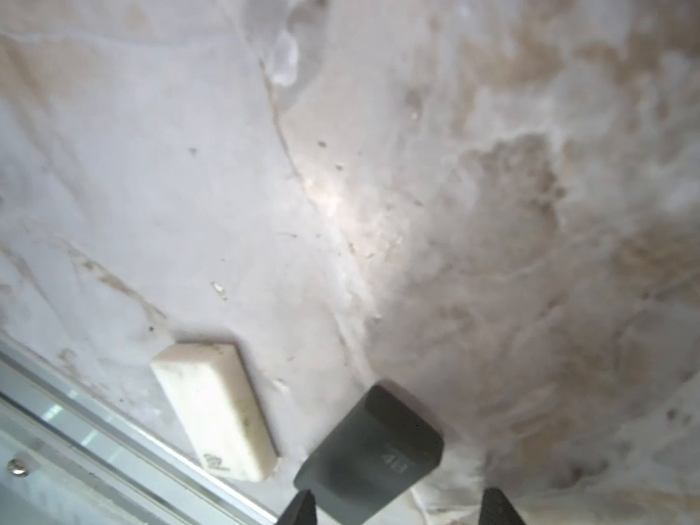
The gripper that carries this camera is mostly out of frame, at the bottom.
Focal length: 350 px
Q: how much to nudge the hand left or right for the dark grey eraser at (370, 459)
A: left by 0.3 inches
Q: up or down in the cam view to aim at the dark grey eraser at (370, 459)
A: up
